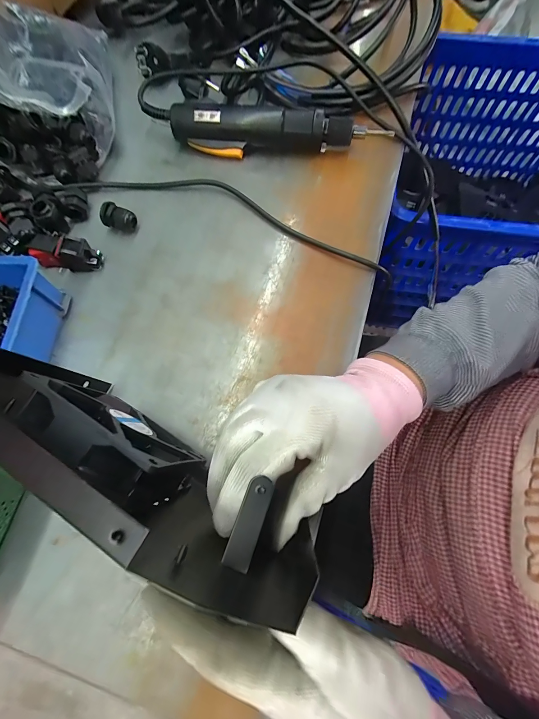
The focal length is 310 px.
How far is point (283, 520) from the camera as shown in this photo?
174 mm

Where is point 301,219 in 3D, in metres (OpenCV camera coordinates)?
(0.045, -0.198, 0.439)

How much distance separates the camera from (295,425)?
0.519ft

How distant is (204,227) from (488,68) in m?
0.66

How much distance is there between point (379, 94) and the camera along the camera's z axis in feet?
1.22

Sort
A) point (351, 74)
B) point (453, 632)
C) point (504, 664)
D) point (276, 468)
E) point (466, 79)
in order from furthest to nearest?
point (466, 79)
point (351, 74)
point (453, 632)
point (504, 664)
point (276, 468)

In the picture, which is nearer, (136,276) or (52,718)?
(52,718)

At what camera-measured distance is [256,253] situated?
332 mm

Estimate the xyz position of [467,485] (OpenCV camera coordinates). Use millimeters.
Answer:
(175, 111, 274)

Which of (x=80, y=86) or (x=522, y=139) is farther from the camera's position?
(x=522, y=139)

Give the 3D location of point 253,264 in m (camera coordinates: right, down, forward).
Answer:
(-0.017, -0.100, 0.327)

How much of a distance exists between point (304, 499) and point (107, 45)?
0.64 meters

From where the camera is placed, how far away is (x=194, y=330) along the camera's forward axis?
0.978ft

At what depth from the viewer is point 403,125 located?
0.36 metres

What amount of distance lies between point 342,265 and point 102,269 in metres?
0.25

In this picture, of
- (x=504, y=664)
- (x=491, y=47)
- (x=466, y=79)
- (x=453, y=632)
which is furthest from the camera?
(x=466, y=79)

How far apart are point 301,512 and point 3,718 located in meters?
0.26

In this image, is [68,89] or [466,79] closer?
[68,89]

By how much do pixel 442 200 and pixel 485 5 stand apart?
1.65 meters

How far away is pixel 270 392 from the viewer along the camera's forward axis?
18.1 centimetres

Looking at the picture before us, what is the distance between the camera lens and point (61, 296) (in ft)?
1.00

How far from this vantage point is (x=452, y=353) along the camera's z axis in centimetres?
22.5

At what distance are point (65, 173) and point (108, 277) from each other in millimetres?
139
